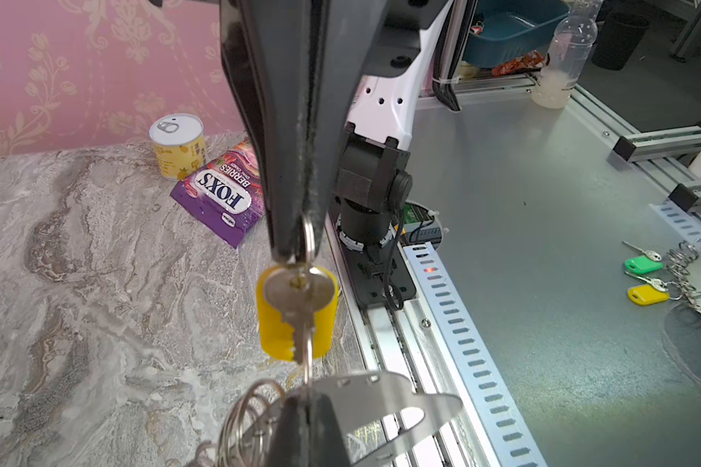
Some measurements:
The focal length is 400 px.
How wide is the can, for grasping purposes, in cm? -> 6.9cm
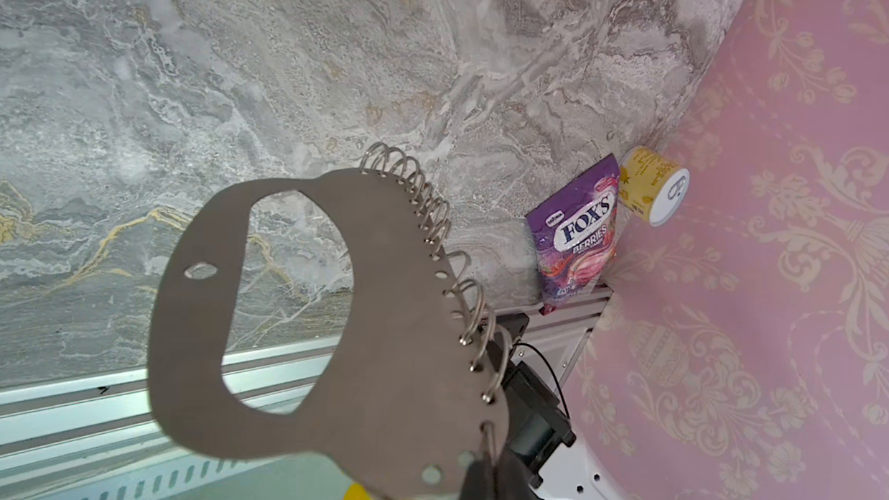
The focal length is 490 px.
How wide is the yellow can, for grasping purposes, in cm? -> 8.5cm
